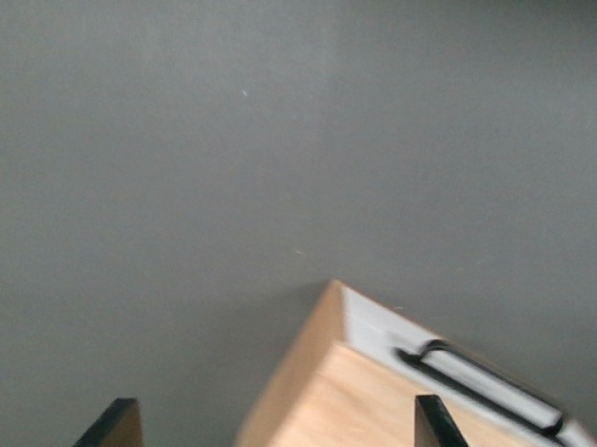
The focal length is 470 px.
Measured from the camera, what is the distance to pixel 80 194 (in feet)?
1.988

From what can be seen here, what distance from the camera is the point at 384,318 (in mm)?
542

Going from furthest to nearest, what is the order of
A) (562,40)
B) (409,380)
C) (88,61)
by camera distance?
(88,61), (562,40), (409,380)

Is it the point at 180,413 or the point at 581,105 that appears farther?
the point at 180,413

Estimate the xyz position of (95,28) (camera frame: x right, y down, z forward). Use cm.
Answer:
(-24.0, -23.0, 57.2)

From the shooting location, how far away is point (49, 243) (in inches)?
24.36

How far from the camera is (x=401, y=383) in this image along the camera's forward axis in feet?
1.295

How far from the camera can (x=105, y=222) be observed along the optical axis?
24.02 inches

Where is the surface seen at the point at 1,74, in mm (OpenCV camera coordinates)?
(-360, -180, 587)

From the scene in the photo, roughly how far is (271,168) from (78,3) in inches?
11.62

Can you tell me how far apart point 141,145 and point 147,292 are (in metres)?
0.190

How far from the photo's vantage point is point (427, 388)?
397 mm

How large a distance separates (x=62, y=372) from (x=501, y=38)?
0.710 metres

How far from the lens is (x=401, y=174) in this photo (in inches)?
22.75

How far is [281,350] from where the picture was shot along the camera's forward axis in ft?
2.044

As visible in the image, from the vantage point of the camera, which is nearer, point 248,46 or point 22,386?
point 248,46

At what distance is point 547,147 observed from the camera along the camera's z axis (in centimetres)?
56.2

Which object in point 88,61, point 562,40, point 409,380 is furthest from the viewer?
point 88,61

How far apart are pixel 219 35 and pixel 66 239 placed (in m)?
0.324

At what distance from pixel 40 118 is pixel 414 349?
523mm

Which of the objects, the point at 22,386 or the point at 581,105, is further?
the point at 22,386

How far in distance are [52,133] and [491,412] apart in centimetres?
59.0

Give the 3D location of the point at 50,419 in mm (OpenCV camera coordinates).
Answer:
(-355, 281, 662)
